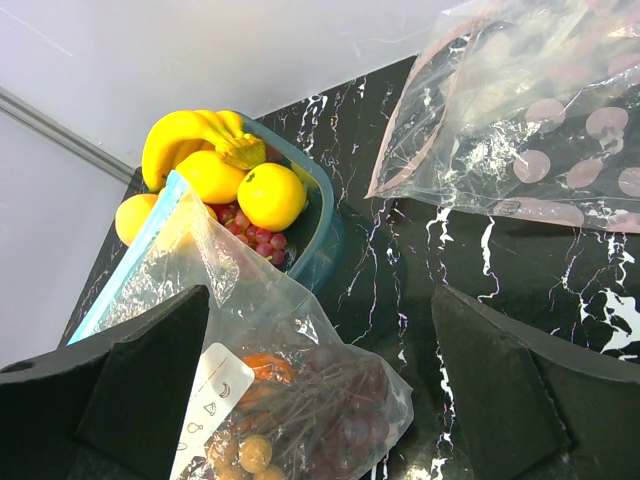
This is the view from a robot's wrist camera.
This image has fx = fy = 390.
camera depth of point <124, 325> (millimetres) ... 104
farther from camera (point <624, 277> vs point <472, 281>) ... point <472, 281>
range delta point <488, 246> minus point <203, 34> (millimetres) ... -203
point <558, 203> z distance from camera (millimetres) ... 305
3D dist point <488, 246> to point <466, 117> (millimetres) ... 120
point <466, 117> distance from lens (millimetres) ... 356
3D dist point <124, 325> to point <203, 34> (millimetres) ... 549
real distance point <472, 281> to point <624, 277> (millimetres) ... 104
